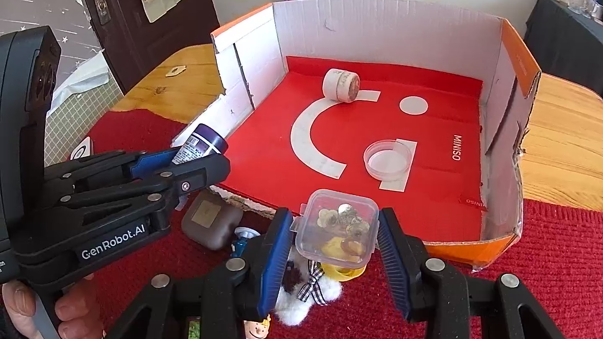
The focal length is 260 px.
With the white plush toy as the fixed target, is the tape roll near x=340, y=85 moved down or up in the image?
down
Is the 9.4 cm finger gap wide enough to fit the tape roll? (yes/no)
yes
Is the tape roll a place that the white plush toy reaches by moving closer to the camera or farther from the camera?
farther
